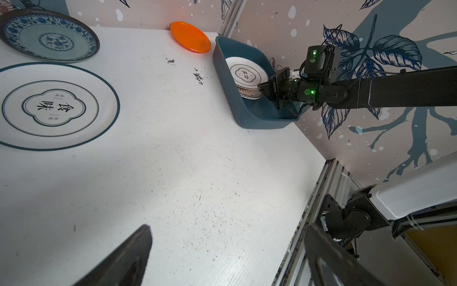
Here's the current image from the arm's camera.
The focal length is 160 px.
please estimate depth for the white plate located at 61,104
about 0.292 metres
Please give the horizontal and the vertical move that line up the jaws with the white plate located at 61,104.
left by 0.301 metres and up by 0.010 metres
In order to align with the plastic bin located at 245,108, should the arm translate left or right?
right
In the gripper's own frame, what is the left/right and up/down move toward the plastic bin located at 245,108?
right by 0.053 metres and down by 0.037 metres
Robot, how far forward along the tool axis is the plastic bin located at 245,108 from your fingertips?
about 0.359 metres
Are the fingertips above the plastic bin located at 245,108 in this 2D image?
no
